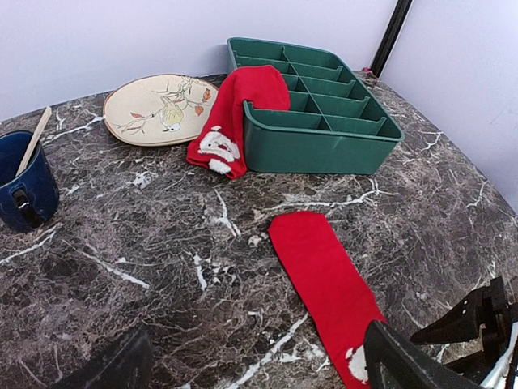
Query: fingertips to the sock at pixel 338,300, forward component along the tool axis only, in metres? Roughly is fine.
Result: 0.14 metres
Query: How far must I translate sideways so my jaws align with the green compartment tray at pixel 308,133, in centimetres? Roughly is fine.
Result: right 6 centimetres
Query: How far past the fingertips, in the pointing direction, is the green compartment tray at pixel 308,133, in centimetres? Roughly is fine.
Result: 25 centimetres
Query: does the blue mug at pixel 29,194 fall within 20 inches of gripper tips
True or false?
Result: true
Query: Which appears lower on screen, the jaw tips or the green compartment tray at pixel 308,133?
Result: the jaw tips
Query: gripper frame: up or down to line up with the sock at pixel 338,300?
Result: down
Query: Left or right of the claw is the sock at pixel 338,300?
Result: right
